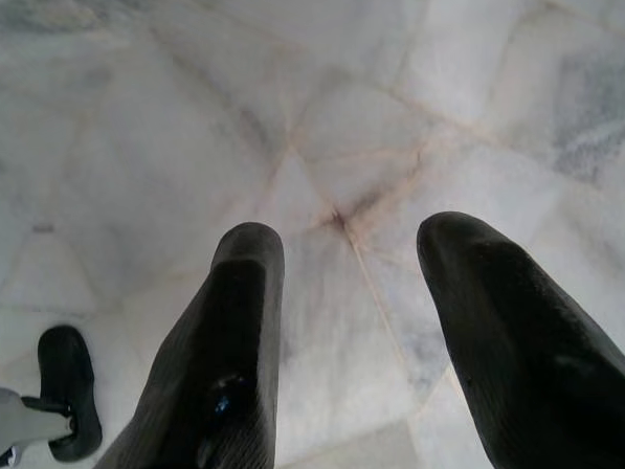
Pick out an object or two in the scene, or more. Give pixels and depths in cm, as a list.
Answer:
- floor [285, 104]: 65.8 cm

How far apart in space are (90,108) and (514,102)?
673 millimetres

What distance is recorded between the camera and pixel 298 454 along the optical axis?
63.5cm

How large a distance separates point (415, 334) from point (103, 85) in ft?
2.045

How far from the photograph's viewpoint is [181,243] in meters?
0.643

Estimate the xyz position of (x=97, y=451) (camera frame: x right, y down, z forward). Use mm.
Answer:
(-317, 320, 623)

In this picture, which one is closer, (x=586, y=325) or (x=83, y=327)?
(x=586, y=325)

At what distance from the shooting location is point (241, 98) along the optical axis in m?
0.657

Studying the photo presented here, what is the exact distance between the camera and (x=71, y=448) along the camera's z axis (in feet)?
1.949

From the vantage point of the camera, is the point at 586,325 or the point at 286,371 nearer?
the point at 586,325

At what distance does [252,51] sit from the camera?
2.170 feet

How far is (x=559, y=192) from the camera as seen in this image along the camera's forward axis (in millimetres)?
664

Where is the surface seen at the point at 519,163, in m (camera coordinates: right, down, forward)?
(0.327, -0.111, 0.663)

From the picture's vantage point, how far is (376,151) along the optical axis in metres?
0.656

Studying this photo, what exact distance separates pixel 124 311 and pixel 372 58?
55.1cm

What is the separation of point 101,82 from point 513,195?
67.6cm

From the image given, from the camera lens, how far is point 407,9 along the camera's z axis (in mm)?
669
